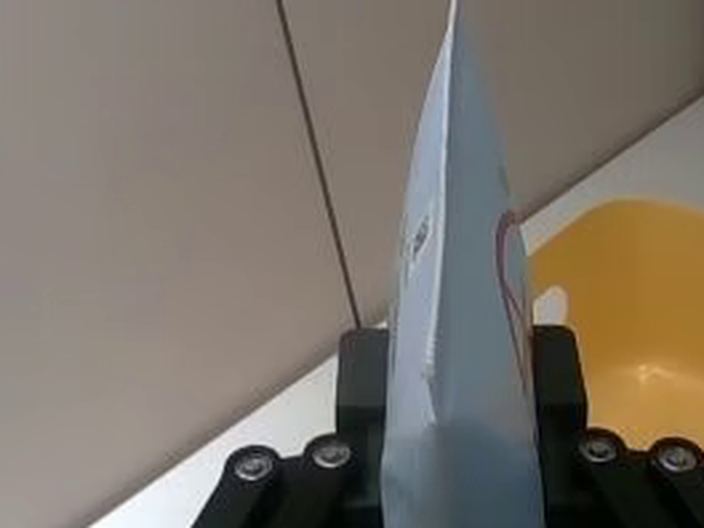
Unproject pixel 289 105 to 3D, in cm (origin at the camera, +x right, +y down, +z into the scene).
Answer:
(-3.6, -9.4, 62.6)

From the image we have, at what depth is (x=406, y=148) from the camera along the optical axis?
70.8 cm

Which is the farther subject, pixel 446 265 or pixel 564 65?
pixel 564 65

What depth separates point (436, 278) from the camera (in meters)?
0.148

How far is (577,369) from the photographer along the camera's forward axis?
163mm

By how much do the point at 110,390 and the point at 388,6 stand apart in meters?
0.285

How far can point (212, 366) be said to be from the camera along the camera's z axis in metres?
0.655

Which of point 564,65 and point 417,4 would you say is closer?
point 417,4

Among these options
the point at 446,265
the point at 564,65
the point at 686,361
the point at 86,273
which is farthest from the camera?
the point at 564,65

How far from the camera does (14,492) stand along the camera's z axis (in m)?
0.583

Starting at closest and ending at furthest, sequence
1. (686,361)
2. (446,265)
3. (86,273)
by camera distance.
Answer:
(446,265), (86,273), (686,361)

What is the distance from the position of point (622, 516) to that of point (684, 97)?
854 millimetres

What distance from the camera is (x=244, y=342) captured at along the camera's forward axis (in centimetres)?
66.6

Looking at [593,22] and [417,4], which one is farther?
[593,22]

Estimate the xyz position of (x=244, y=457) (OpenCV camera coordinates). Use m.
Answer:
(-0.015, 0.028, 0.155)

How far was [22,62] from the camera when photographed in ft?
1.652

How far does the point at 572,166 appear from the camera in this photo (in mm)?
848

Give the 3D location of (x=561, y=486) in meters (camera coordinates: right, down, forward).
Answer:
(0.030, 0.032, 0.150)

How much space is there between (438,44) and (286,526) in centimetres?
58.0

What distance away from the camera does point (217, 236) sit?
62.2cm

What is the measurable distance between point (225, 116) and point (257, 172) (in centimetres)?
4.4

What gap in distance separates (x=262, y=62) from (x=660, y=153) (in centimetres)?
41.1
